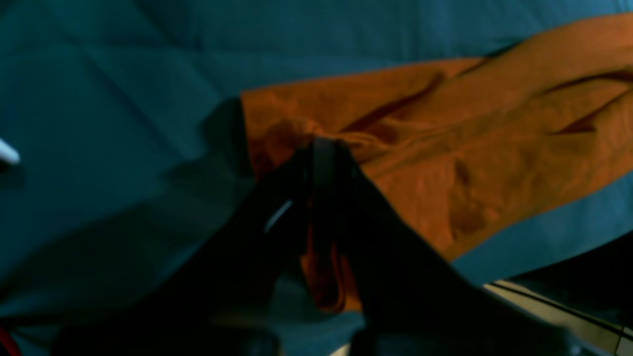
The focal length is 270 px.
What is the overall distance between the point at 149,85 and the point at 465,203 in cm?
18.7

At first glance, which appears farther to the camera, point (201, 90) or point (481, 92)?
point (481, 92)

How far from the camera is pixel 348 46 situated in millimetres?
155

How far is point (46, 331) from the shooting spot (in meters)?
0.128

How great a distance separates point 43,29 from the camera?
114mm

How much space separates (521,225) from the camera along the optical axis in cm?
21.2

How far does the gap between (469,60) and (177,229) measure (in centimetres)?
20.2

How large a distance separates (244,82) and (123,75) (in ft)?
0.180

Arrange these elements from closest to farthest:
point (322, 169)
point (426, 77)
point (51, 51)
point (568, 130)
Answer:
point (322, 169)
point (51, 51)
point (426, 77)
point (568, 130)

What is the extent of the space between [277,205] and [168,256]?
100 mm

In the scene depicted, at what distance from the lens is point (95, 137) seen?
0.125 meters

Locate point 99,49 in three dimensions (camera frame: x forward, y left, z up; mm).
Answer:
(121, 102, 60)

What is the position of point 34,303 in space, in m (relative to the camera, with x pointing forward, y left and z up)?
(0.125, 0.137, -0.059)

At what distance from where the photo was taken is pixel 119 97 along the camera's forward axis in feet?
0.413

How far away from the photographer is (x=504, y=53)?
177 mm

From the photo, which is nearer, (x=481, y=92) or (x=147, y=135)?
(x=147, y=135)

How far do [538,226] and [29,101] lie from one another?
331 mm

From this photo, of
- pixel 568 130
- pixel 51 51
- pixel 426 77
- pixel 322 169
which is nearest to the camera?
pixel 322 169

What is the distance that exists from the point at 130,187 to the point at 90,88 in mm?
48

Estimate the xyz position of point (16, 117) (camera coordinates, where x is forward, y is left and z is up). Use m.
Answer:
(0.115, 0.135, 0.028)

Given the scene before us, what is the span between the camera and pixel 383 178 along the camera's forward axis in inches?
6.14

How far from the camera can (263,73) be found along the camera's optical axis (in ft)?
0.471

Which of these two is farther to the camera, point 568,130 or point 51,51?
point 568,130
